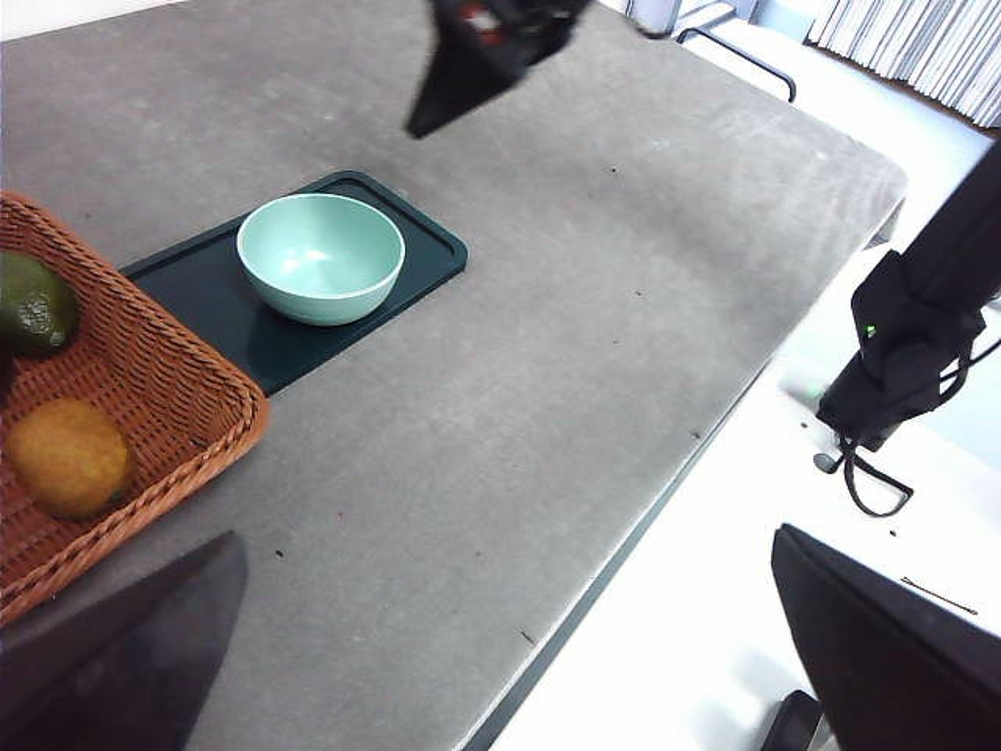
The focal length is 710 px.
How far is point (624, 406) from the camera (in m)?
0.570
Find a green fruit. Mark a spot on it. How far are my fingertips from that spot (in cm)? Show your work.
Where the fingertips would meet: at (517, 547), depth ~ 12.3 cm
Green fruit: at (35, 302), depth ~ 44.9 cm
Ahead = object depth - fingertip depth = 44.9 - 12.3 = 32.6 cm
Right of the fingertips ~ -30.1 cm
Down from the fingertips ~ -7.6 cm
Straight-line distance = sqrt(ahead**2 + right**2 + down**2) = sqrt(32.6**2 + (-30.1)**2 + (-7.6)**2) = 45.0 cm
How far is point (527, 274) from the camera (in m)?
0.654
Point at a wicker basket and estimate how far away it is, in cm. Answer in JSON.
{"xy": [174, 393], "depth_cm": 45.7}
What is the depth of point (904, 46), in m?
3.006
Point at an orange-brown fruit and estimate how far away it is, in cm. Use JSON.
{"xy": [68, 454], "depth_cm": 39.0}
